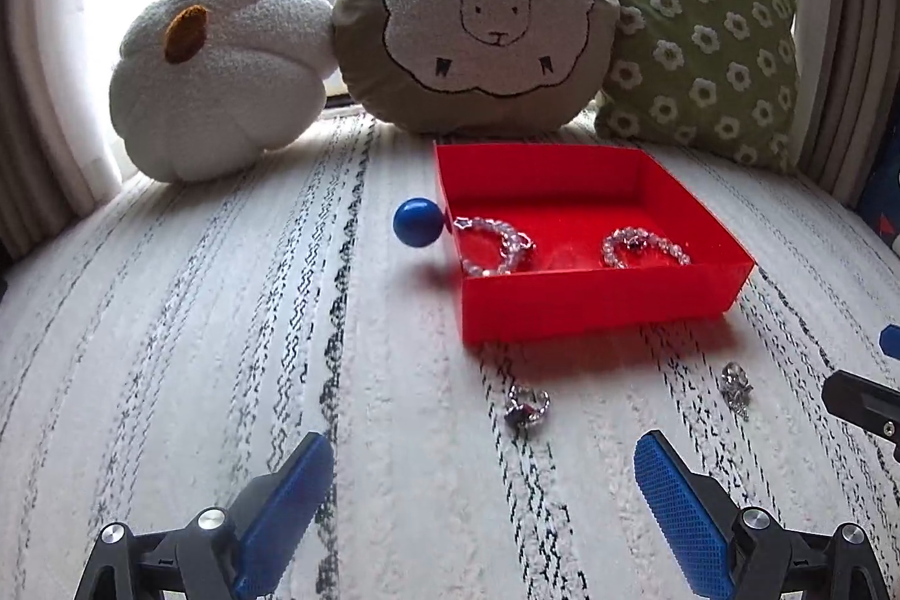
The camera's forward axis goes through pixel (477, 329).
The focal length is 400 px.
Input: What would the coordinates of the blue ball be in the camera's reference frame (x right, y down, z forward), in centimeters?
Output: (-4.0, -7.0, 25.2)
